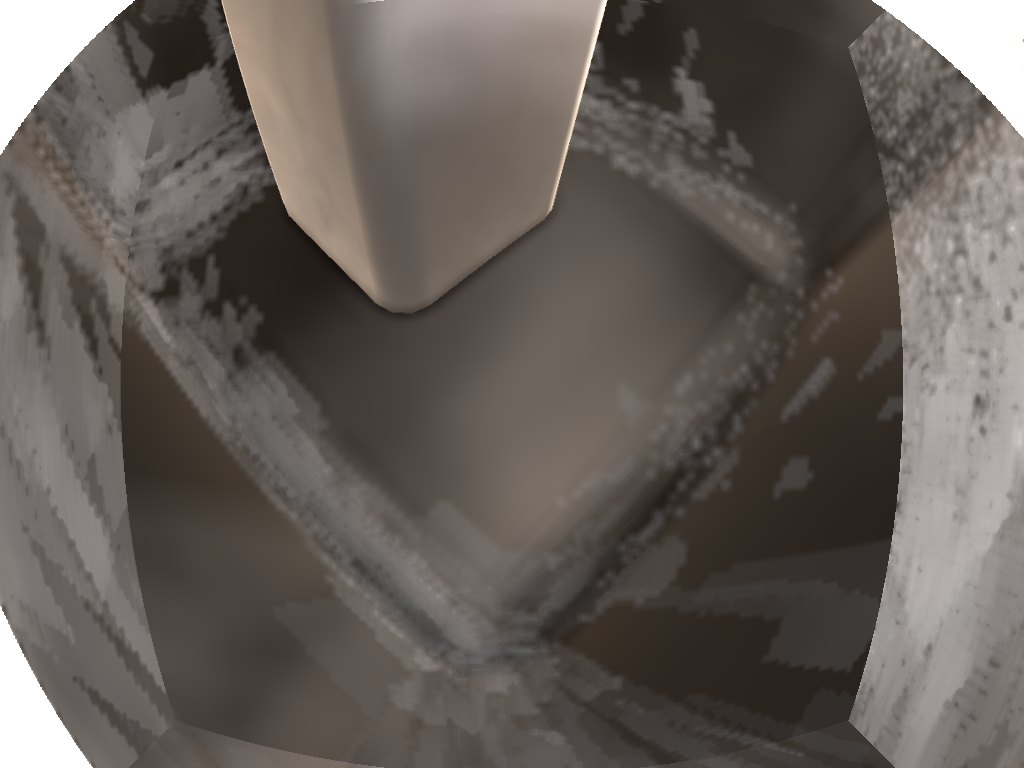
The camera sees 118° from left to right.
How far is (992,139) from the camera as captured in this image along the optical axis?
0.11 meters

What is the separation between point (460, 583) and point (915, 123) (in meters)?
0.32

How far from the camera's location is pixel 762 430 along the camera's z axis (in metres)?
0.17

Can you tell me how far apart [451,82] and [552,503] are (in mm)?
177

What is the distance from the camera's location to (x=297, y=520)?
0.17 meters

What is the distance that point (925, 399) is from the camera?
0.08m

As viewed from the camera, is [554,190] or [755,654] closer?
[755,654]

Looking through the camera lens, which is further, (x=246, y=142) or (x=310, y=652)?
(x=246, y=142)

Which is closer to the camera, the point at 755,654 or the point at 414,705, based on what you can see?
the point at 755,654

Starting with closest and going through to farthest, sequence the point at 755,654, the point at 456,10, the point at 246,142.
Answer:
the point at 755,654
the point at 456,10
the point at 246,142

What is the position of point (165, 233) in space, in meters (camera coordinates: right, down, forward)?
(-0.216, -0.094, 0.249)

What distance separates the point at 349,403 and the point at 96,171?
20.1cm

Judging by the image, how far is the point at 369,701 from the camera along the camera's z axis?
0.250 feet

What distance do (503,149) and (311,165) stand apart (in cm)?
8.3

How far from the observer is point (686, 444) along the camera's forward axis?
0.23 m

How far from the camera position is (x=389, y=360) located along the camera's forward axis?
9.48 inches

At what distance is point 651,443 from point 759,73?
0.729 ft

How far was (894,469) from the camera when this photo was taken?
7.2 cm

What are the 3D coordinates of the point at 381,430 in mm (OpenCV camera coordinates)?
(-61, 22, 227)

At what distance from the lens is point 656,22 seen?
24.5 cm

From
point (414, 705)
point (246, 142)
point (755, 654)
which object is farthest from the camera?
point (246, 142)

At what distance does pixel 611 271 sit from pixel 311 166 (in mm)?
171

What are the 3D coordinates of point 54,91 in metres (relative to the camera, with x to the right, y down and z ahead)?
(-0.223, -0.142, 0.138)
